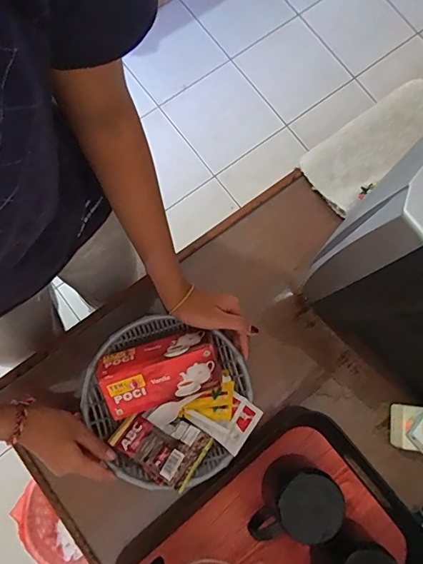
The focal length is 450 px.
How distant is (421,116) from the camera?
0.698m

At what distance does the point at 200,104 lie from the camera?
148.2 centimetres

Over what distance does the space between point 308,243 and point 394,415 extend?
0.266 m

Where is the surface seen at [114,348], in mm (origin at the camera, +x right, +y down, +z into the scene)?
(-125, 85, 578)

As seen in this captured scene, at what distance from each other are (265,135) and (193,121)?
241mm

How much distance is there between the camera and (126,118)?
16.63 inches

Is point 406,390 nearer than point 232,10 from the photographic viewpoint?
Yes

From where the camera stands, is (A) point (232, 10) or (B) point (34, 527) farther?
(A) point (232, 10)

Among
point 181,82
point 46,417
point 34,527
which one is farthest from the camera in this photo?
point 181,82

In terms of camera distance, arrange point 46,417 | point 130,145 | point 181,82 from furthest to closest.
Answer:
1. point 181,82
2. point 46,417
3. point 130,145

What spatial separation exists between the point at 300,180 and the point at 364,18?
127.7 cm

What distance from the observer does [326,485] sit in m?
0.507

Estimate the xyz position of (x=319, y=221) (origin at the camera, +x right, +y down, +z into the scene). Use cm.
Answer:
(16.2, -9.1, 67.3)

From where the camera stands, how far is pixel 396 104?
0.705m

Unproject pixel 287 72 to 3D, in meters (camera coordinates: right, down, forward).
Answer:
(0.259, -0.713, 1.520)

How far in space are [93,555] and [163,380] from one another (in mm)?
243

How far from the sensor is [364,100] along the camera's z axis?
1.479m

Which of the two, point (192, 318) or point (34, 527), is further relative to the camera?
point (34, 527)

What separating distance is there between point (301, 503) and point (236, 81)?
1375mm

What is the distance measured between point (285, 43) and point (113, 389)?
4.741 feet

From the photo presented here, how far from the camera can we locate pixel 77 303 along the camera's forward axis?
1.284 m

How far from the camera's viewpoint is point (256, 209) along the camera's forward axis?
0.672 metres

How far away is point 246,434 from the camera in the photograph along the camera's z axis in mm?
555
